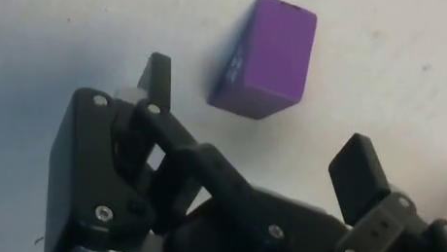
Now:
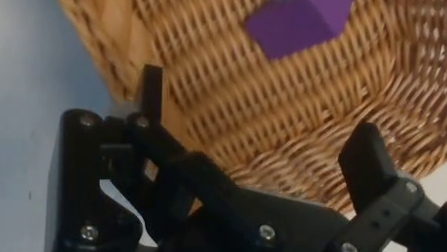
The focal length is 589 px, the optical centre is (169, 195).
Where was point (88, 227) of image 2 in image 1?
moved
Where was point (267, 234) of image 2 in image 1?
moved
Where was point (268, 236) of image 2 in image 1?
moved
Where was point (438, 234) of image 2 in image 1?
moved
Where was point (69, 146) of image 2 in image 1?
moved
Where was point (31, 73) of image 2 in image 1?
out of view
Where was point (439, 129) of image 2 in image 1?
out of view
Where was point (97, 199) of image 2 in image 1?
moved
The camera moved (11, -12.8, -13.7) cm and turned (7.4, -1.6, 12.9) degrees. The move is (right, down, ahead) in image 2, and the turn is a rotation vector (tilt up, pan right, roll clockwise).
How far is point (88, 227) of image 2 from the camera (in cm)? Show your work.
Match in image 1: it moved, so can't triangulate
Depth ≈ 14.5 cm
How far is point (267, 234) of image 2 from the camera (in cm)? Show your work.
Match in image 1: it moved, so can't triangulate
Depth ≈ 14.0 cm
